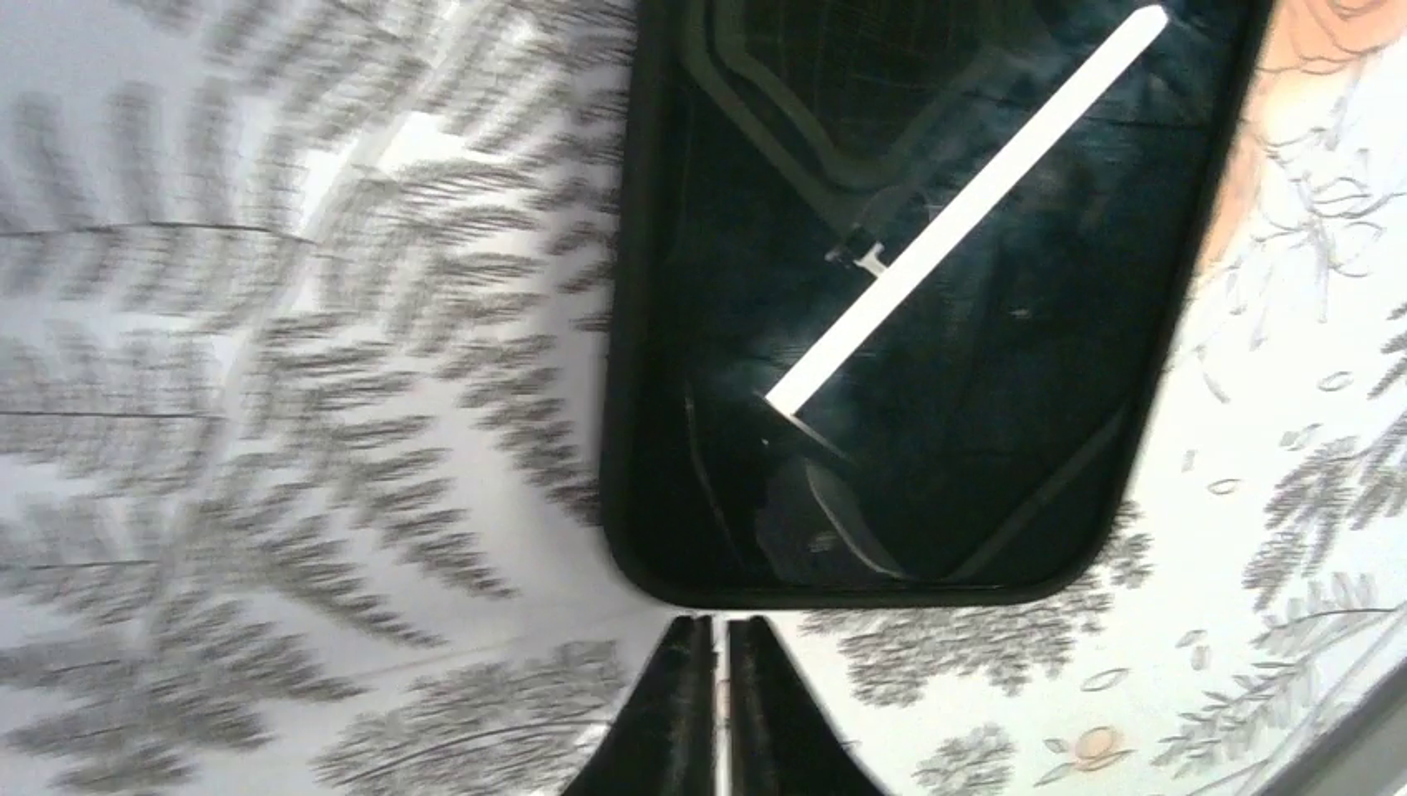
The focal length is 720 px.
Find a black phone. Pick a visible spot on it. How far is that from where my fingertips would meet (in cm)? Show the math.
Where the fingertips would meet: at (720, 655), depth ≈ 9.5 cm
Black phone: at (925, 166), depth ≈ 8.8 cm
Ahead = object depth - fingertip depth = 8.8 - 9.5 = -0.7 cm
Right of the fingertips ≈ 2.5 cm
Down from the fingertips ≈ -6.3 cm
Distance = √(ahead² + right² + down²) = √((-0.7)² + 2.5² + (-6.3)²) = 6.8 cm
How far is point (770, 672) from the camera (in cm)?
7.3
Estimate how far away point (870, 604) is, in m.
0.10
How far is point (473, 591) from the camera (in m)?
0.10
